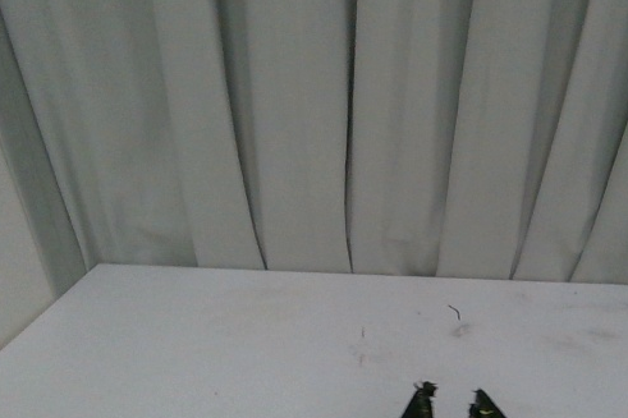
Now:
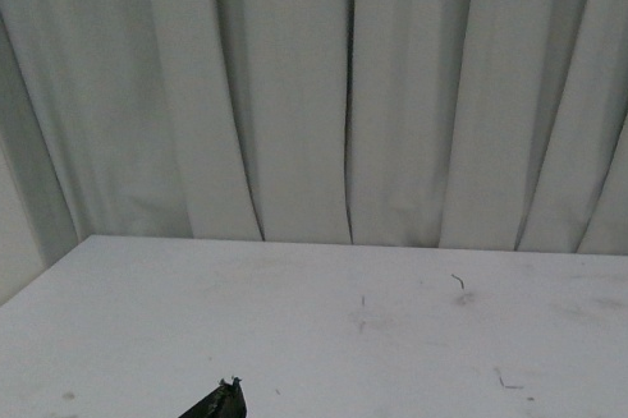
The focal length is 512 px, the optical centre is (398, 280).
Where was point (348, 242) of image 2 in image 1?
[348, 270]
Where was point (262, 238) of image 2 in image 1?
[265, 267]
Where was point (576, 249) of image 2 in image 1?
[569, 278]
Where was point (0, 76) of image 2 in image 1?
[14, 117]
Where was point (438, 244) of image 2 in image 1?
[435, 273]
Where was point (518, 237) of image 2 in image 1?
[514, 265]
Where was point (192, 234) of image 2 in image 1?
[196, 263]
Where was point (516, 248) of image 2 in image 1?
[511, 277]
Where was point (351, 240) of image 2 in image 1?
[350, 269]
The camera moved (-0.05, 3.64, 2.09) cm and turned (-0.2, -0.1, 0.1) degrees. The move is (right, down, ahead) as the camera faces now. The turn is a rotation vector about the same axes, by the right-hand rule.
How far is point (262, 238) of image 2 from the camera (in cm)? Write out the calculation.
Match in image 1: (265, 267)
Lens distortion: small
Without the rotation = (265, 267) rotated by (0.2, 0.1, -0.1) degrees = (266, 265)
Shift in y = 265 - 238 = 27 px
Pixels from centre = 265 - 280 = -15 px
Depth = (focal length × move down - pixels from centre × move ahead) / shift = (512 × 3.64 - (-15) × 2.09) / 27 = (1863.68 - (-31.35)) / 27 = 1895.03 / 27 = 70.2 cm
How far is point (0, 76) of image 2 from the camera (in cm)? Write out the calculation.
Match in image 1: (14, 117)
Lens distortion: small
Without the rotation = (14, 117) rotated by (0.2, 0.1, -0.1) degrees = (15, 116)
Shift in y = 116 - 76 = 40 px
Pixels from centre = 116 - 280 = -164 px
Depth = (focal length × move down - pixels from centre × move ahead) / shift = (512 × 3.64 - (-164) × 2.09) / 40 = (1863.68 - (-342.76)) / 40 = 2206.44 / 40 = 55.2 cm
